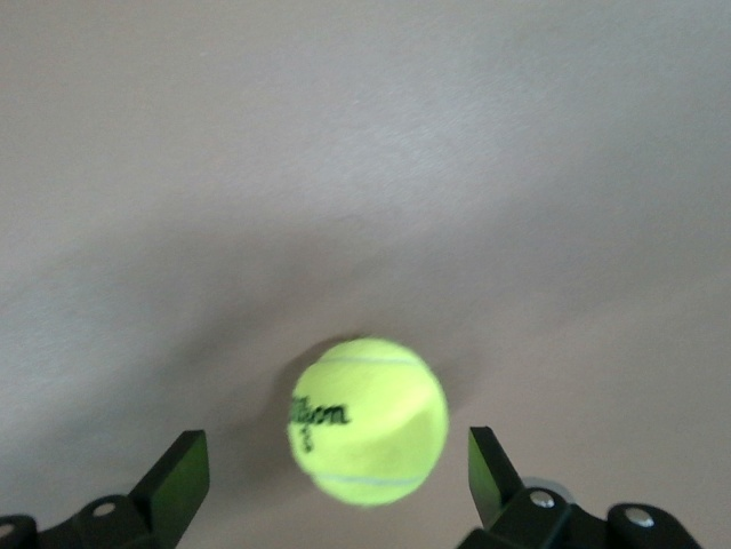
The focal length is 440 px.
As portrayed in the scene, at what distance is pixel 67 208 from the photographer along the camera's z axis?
20.1cm

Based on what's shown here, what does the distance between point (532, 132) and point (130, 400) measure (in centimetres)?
23.9

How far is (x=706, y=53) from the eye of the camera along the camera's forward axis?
0.223 metres

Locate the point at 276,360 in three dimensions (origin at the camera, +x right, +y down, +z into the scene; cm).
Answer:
(-4.6, 4.2, 22.1)

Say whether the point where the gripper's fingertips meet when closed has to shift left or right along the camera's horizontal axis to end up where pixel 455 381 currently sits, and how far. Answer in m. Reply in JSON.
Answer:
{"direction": "right", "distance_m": 0.057}

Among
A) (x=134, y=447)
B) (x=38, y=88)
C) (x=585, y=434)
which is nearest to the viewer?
(x=38, y=88)

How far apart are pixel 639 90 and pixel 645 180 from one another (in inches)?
1.77

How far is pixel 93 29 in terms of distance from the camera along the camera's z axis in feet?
0.631

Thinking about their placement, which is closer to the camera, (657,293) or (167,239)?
(167,239)

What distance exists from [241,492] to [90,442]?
3.09 inches

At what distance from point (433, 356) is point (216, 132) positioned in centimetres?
15.2

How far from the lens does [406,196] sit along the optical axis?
8.54 inches

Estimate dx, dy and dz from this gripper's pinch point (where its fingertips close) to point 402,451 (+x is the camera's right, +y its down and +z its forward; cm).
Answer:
(2.4, 0.8, 0.8)

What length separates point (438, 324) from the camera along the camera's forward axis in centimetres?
22.8

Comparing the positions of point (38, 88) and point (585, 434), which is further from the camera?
point (585, 434)

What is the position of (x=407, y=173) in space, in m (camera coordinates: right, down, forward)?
(0.019, -0.050, 0.215)

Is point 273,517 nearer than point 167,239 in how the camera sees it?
No

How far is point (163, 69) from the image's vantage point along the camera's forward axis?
7.77 inches

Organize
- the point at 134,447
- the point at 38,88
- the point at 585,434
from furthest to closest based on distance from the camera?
the point at 585,434
the point at 134,447
the point at 38,88

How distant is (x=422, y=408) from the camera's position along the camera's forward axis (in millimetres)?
179

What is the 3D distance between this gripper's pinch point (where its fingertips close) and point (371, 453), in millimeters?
15

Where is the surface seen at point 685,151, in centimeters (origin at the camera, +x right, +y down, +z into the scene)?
(16.7, -6.5, 22.9)

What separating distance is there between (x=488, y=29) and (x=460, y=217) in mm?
91

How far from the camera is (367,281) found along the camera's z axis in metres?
0.221

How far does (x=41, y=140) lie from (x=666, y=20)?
30.3 cm

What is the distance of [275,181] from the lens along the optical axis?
20.9cm

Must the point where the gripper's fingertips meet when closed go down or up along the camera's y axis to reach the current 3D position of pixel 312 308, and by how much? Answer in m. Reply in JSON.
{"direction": "up", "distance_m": 0.044}
